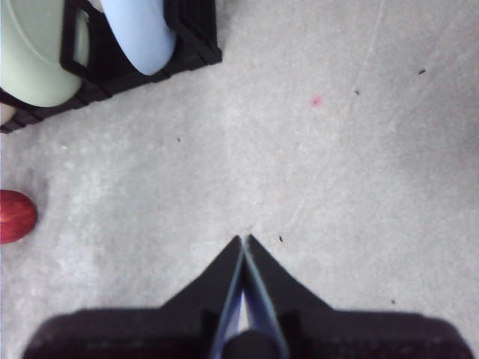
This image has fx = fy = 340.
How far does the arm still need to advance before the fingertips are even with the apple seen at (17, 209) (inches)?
11.3
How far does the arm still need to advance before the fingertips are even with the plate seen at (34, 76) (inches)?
9.5
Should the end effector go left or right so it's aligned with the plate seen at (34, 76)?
left
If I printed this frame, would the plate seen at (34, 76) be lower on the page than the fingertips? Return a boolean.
False
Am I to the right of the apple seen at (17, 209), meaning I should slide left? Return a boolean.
True
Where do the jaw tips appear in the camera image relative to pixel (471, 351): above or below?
Above
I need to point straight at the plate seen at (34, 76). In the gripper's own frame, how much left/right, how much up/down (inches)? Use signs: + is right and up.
(-8.4, 1.8)
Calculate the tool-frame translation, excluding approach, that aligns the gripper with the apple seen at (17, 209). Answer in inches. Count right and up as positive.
(-11.8, -5.0)
